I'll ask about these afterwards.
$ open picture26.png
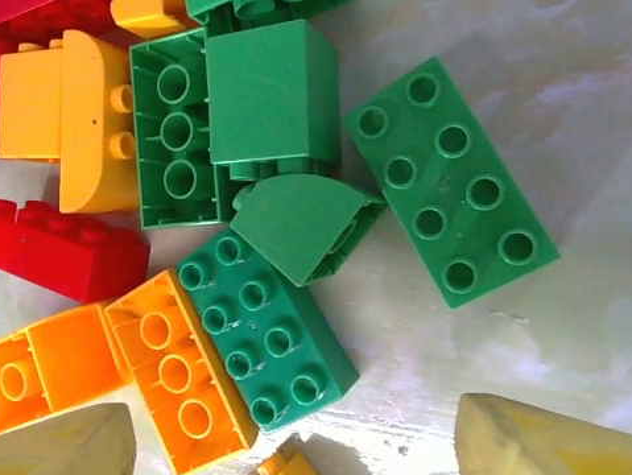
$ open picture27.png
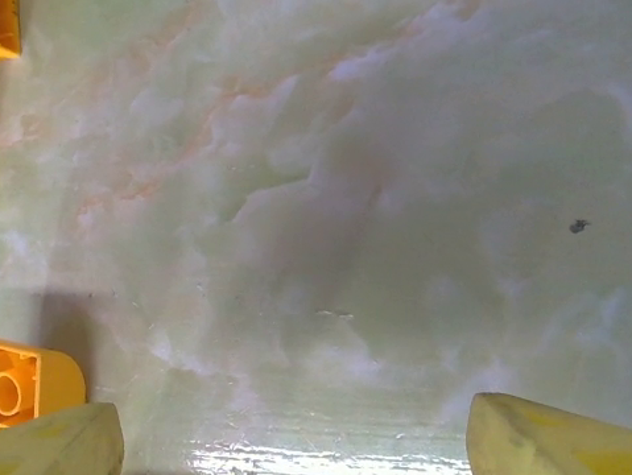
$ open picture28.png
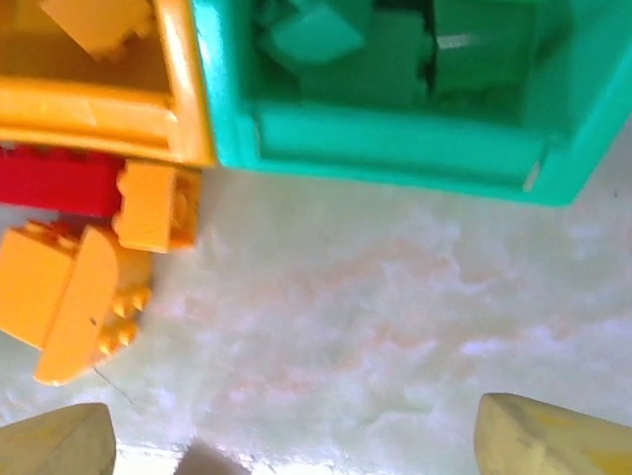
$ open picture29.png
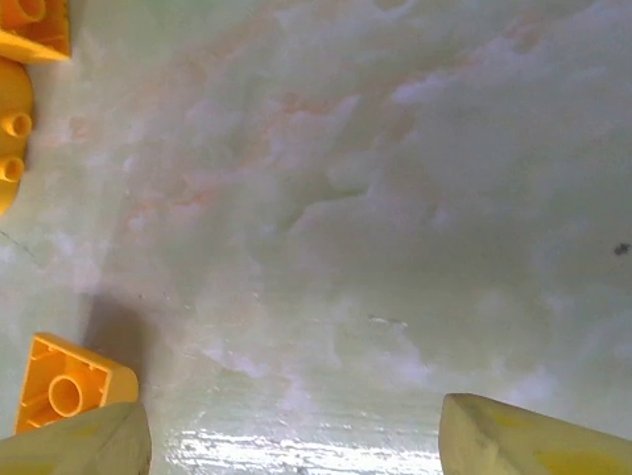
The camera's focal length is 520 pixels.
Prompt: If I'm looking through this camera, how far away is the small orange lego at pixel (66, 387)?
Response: 160 millimetres

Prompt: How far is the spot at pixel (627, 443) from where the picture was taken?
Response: 73 millimetres

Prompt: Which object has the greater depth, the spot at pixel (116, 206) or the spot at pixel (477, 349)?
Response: The spot at pixel (116, 206)

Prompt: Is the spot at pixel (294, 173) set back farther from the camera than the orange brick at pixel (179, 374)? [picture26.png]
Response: No

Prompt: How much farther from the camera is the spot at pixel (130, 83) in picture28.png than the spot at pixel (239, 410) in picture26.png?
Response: 47 millimetres

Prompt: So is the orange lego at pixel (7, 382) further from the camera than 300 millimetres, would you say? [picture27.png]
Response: No

